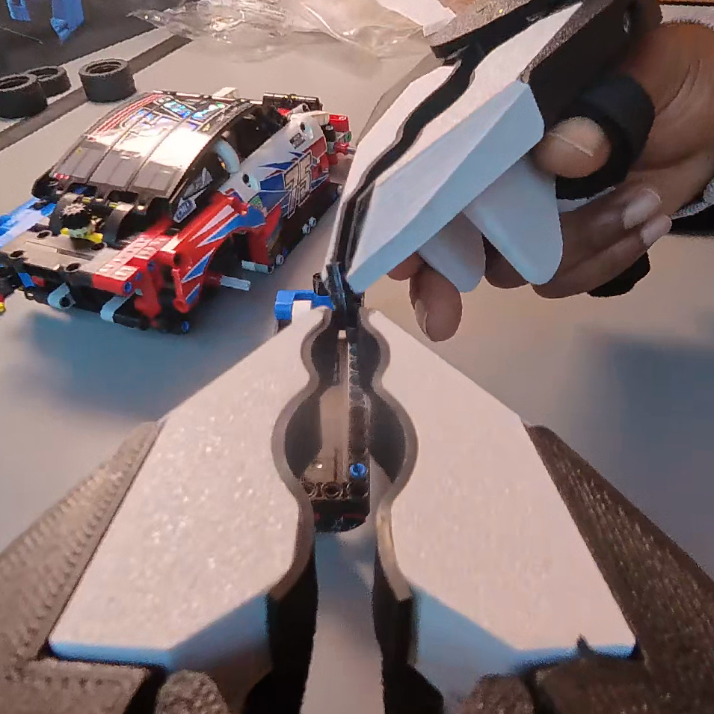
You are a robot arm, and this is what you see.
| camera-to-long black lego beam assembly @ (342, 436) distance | 19.8cm |
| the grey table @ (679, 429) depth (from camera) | 23.4cm |
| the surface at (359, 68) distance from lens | 54.5cm |
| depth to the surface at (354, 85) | 51.5cm |
